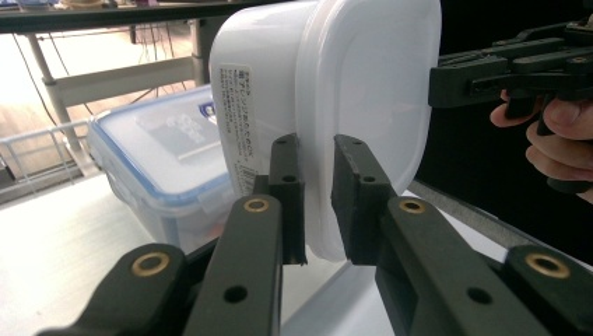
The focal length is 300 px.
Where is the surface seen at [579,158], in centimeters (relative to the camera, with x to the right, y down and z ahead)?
(18.3, -0.6, 19.4)

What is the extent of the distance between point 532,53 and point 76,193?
1.145 feet

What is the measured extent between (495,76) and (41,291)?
0.297 m

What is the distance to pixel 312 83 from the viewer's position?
4.39 inches

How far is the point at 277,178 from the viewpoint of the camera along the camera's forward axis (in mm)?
86

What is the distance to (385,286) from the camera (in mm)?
81

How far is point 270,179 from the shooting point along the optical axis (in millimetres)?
85

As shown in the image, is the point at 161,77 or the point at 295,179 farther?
the point at 161,77

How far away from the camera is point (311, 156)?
127 millimetres

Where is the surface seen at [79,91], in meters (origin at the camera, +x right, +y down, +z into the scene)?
(-1.027, -0.361, 1.421)

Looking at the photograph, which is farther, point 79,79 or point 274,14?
point 79,79

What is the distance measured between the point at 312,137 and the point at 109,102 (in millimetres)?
2234

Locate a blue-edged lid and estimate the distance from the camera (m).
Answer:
(160, 158), 0.188 m

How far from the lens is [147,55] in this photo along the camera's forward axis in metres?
2.137

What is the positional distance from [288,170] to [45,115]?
7.436ft

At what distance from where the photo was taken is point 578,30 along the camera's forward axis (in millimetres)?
187

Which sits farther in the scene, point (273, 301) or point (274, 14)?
point (274, 14)

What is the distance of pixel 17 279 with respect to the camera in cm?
18.7

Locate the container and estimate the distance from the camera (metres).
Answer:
(350,84), 0.154 metres
